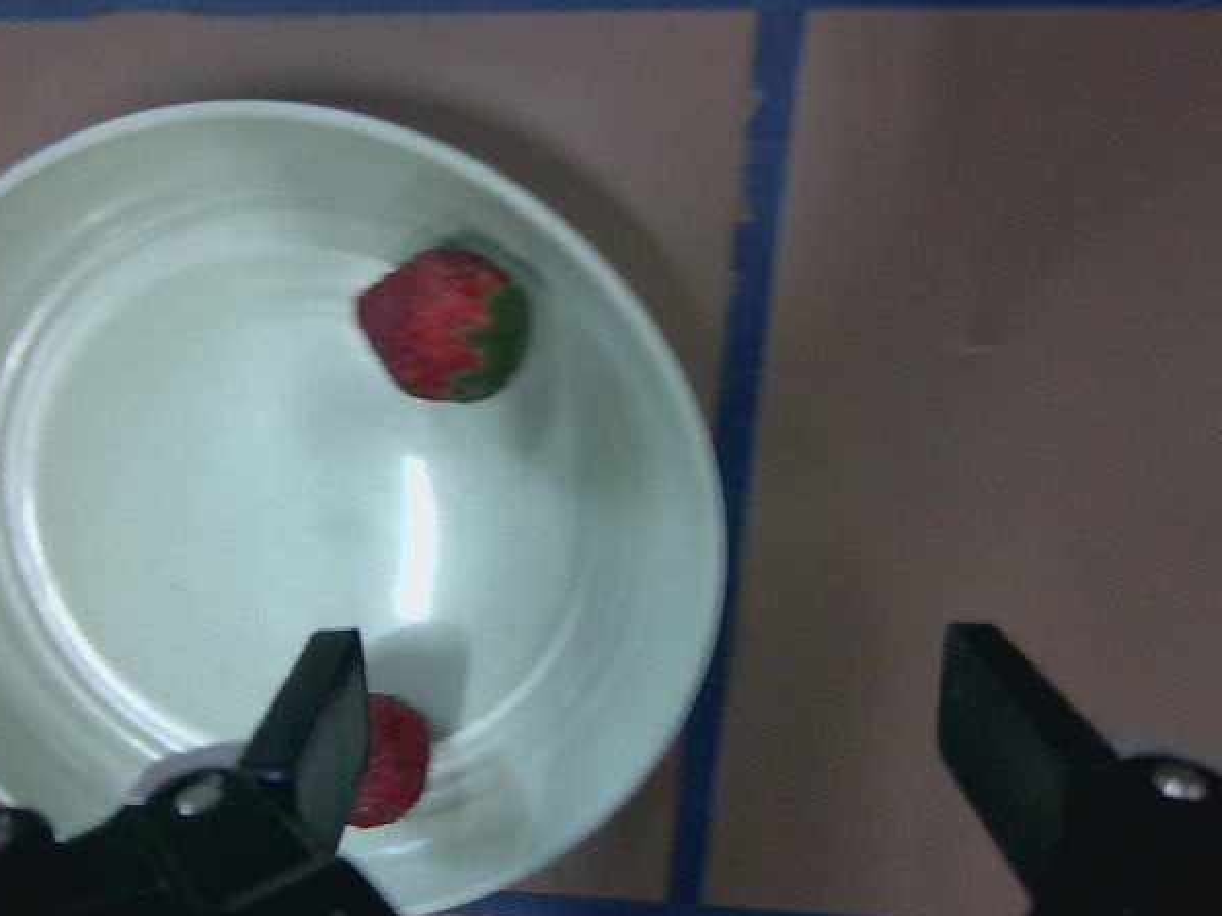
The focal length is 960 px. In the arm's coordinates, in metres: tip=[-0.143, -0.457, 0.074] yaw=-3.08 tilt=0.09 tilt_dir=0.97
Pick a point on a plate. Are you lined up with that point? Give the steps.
Plate: pixel (175, 473)
Spot straight below the gripper: (652, 532)
Offset right in the picture ≈ -0.113 m
Offset up in the picture ≈ 0.010 m
Picture right, in the arm's axes = (cos(yaw), sin(yaw)) = (cos(-3.08), sin(-3.08)) = (-0.998, -0.062)
Picture up, in the arm's axes = (-sin(yaw), cos(yaw)) = (0.062, -0.998)
Move = offset right × picture right + offset up × picture up = -0.113 × (-0.998, -0.062) + 0.010 × (0.062, -0.998) = (0.113, -0.003) m
New position = tip + move = (-0.143, -0.457) + (0.113, -0.003) = (-0.030, -0.460) m
Distance to move = √(0.113² + (-0.003)²) = 0.113 m
Lined up (within 0.02 m)? 0.113 ≥ 0.02, so no
